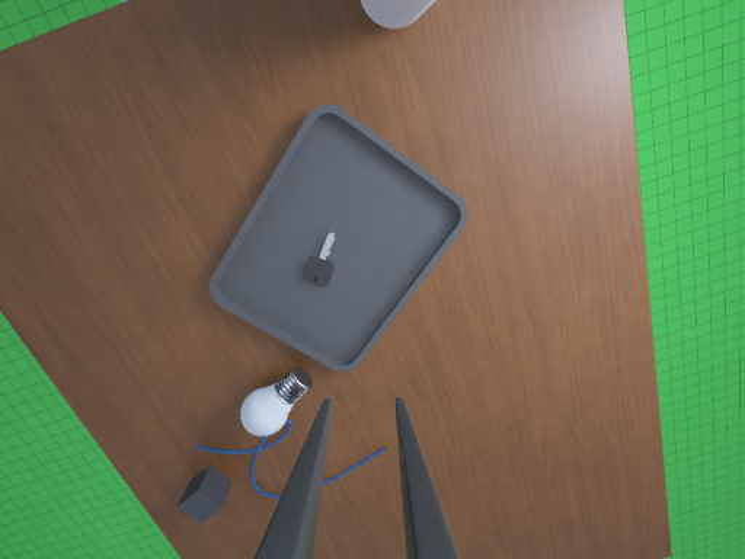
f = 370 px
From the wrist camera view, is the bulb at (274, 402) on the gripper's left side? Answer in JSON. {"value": true}
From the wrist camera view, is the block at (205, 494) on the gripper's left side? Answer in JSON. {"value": true}
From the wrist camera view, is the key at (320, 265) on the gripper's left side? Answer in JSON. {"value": true}
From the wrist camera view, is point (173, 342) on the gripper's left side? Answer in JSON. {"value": true}
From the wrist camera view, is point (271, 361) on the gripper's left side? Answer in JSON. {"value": true}
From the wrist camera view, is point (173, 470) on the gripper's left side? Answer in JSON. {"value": true}
